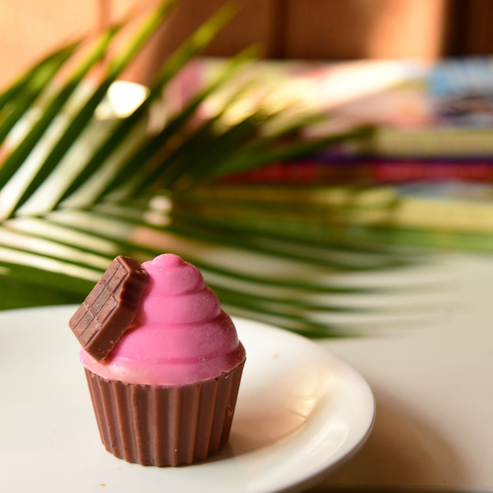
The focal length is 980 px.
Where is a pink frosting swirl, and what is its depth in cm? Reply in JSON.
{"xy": [173, 332], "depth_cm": 26.6}
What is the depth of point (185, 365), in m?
0.264
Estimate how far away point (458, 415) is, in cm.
30.6
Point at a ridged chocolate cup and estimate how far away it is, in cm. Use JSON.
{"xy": [164, 417], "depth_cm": 26.9}
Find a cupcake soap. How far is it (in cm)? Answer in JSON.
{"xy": [159, 361], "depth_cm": 26.3}
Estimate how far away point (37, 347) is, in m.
0.328
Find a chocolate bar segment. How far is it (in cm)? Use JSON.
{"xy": [110, 306], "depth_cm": 26.3}
